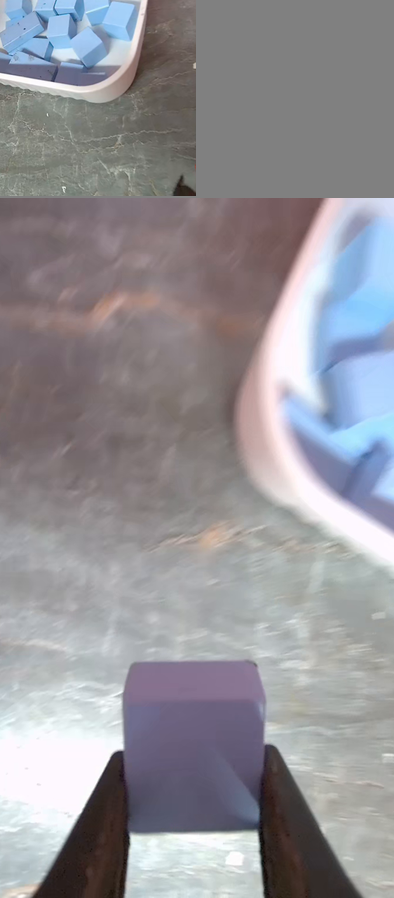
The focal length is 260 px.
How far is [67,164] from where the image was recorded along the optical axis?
0.296 m

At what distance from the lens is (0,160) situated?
0.317 meters

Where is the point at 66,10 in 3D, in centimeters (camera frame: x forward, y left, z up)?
(33.5, 4.3, 10.8)

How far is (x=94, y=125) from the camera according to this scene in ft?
0.995

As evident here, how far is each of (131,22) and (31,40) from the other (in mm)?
134

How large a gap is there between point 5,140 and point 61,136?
7.6cm

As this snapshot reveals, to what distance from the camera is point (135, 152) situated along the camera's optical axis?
0.284m

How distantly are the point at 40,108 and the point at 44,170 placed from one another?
70 millimetres

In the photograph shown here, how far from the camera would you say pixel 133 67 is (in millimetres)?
273

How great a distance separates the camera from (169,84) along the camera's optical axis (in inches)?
11.73

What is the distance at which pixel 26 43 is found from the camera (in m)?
0.345

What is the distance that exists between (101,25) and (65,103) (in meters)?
0.106

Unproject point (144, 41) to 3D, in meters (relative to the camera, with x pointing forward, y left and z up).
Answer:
(0.322, -0.051, 0.064)

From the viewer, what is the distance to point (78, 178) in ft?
0.947

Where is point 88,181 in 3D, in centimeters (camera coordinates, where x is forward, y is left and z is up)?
(28.6, 1.4, -7.8)

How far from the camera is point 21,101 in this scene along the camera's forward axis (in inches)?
13.31
